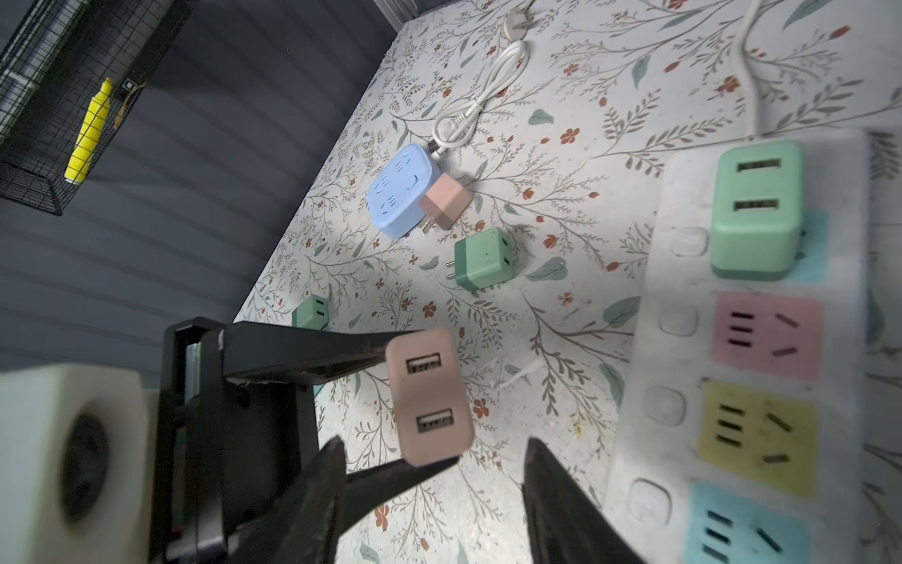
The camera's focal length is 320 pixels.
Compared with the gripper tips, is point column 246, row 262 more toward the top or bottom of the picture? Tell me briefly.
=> Point column 246, row 262 is nearer the top of the picture than the gripper tips.
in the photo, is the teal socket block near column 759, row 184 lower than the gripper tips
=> No.
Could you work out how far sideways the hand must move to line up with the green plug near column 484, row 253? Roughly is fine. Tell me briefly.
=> Probably 0.04 m right.
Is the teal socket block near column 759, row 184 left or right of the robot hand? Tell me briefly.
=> Right, no doubt.
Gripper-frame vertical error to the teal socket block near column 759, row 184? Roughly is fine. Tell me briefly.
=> The gripper should go 0.06 m up.
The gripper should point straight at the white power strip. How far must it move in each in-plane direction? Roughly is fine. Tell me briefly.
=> Adjust 0.13 m right and 0.04 m down.
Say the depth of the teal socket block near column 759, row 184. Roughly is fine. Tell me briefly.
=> Approximately 0.13 m.
